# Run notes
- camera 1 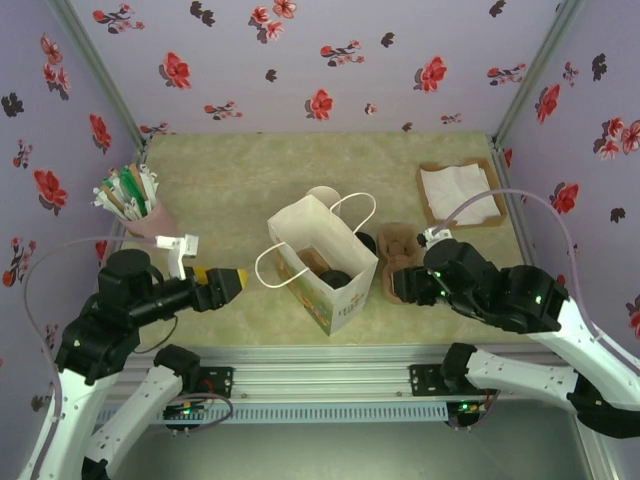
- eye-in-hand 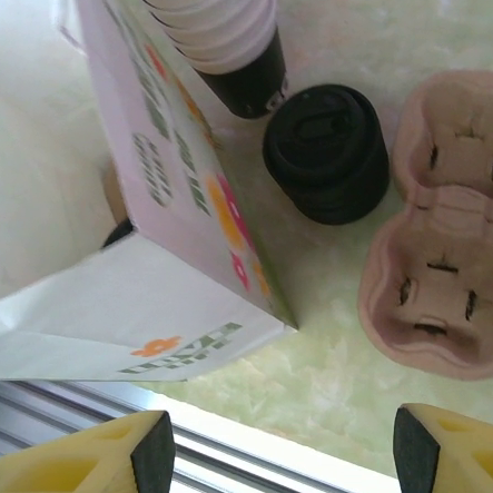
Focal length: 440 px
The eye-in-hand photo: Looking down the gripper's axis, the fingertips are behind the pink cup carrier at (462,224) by one hundred ninety-nine millimetres.
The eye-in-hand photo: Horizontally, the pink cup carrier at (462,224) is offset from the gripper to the right.
